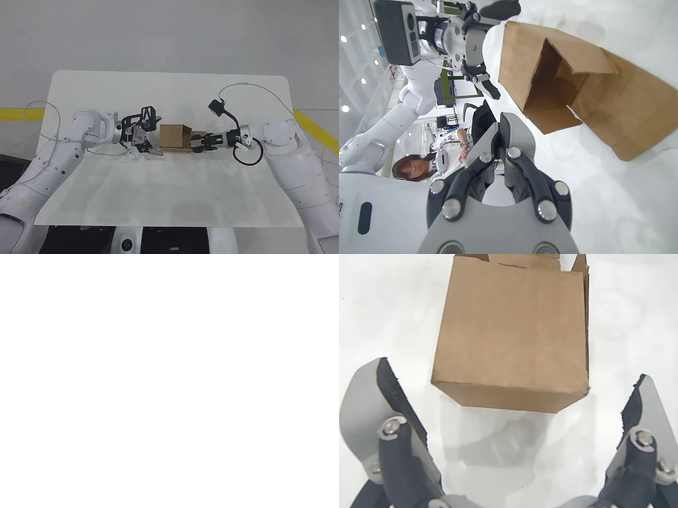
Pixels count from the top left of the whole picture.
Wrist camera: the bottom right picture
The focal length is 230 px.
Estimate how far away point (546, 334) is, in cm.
12.2
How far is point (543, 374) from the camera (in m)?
0.115
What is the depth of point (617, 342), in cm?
22.1
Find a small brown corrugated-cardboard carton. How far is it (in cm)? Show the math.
Location: (516, 335)
Opposite edges: (442, 315), (588, 328)
Size in the image = √((588 - 442)² + (328 - 315)²) = 147 px
Physical size ≈ 8.1 cm
Depth = focal length × physical size / size in the image = 230 × 8.1 / 147 = 12.7 cm
